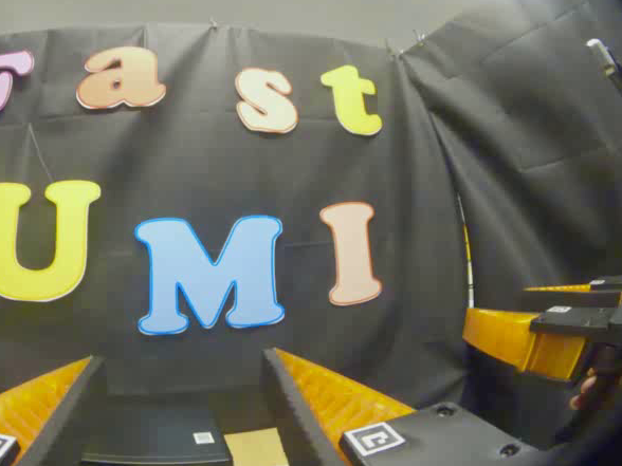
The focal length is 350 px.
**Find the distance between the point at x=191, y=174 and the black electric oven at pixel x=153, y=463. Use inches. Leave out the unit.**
28.7

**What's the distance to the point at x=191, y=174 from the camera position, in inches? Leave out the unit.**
31.4

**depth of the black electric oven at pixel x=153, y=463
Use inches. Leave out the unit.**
14.5

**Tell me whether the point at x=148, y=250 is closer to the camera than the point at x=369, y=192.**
Yes.

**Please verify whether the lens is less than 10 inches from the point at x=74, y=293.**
No.

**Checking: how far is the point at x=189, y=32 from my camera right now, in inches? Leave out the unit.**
33.1

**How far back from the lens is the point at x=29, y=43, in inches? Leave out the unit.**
23.9

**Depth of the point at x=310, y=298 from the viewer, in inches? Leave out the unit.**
35.2

